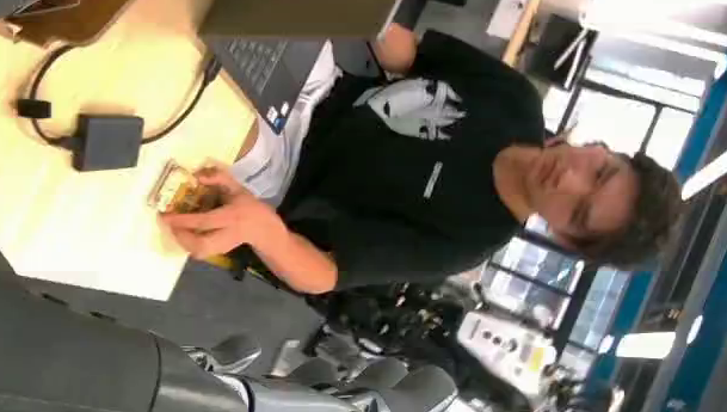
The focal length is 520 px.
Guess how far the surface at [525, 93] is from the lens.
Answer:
0.943 m
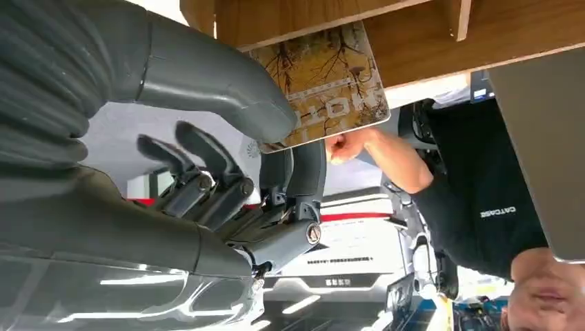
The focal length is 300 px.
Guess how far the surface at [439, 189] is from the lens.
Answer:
0.701 m
